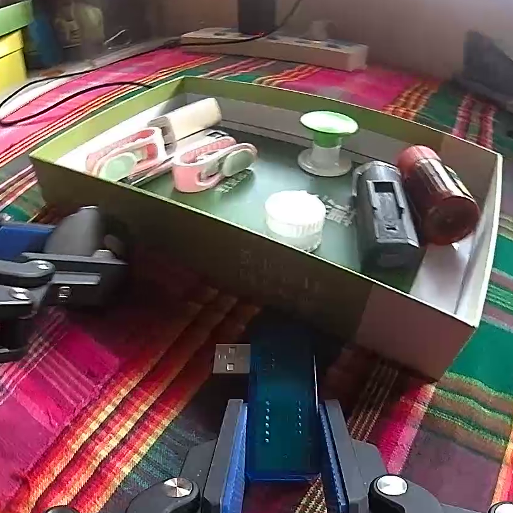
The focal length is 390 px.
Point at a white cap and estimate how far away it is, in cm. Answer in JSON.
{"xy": [296, 216], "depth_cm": 16.9}
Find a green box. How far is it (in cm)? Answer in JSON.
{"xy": [415, 319], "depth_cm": 12.6}
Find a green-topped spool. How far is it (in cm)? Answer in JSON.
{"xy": [328, 128], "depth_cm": 20.5}
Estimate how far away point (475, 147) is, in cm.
19.8
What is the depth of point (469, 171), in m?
0.21
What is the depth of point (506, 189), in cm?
24.3
